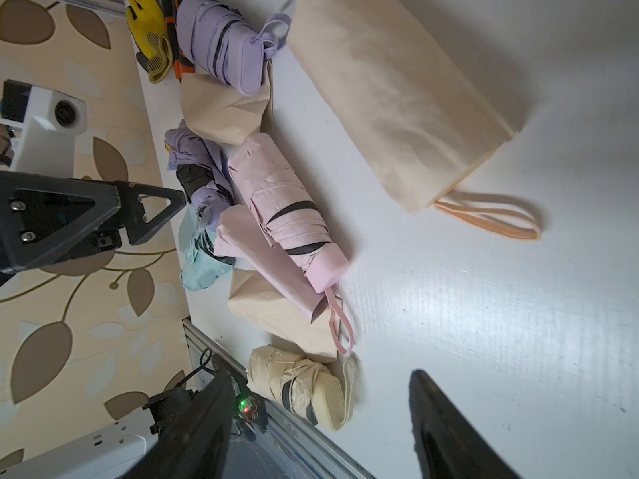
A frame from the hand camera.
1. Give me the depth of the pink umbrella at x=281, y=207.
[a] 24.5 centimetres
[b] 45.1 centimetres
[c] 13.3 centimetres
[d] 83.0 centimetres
[a] 24.5 centimetres
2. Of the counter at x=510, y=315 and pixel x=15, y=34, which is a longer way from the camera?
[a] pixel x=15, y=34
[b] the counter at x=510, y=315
[a] pixel x=15, y=34
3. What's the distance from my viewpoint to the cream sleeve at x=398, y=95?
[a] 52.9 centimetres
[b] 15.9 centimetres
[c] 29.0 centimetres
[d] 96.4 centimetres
[b] 15.9 centimetres
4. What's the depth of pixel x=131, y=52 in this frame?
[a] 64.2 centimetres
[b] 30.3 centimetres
[a] 64.2 centimetres
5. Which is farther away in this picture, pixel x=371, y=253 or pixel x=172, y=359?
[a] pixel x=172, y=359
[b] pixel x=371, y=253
[a] pixel x=172, y=359
